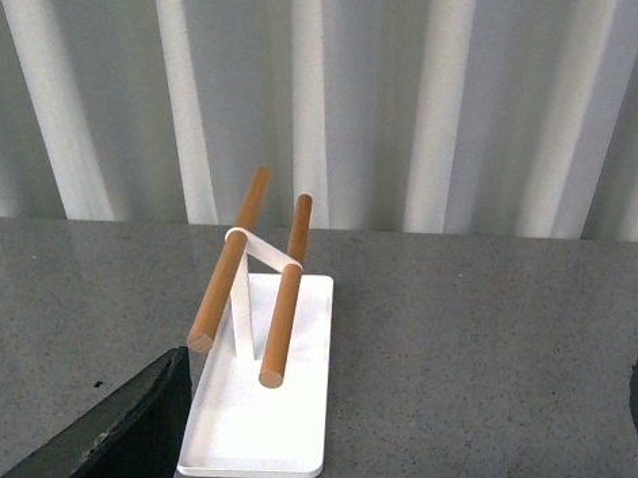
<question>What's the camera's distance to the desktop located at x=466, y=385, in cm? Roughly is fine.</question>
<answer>About 47 cm.</answer>
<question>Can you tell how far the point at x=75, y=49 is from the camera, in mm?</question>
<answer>That's 620 mm.</answer>
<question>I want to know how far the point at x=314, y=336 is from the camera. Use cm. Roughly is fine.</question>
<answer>Roughly 52 cm.</answer>
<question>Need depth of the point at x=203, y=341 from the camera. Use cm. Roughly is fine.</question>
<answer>The depth is 32 cm.</answer>
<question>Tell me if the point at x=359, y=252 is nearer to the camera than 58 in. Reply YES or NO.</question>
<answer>YES</answer>
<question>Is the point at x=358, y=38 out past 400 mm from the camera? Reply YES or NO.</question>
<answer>YES</answer>
